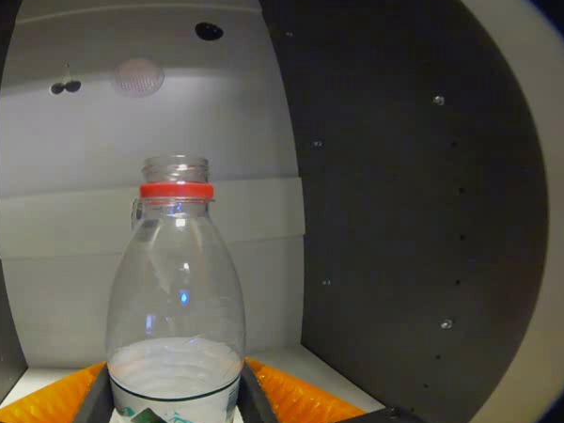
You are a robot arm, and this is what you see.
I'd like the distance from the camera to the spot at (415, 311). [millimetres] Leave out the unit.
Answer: 195
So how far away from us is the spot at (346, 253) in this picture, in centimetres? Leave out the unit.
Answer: 27
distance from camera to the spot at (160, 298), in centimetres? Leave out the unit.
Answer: 10
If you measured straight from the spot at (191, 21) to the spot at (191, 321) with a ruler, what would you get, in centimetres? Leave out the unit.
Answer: 39
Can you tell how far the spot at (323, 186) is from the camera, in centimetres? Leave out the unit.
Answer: 30
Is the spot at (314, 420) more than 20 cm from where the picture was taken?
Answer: No
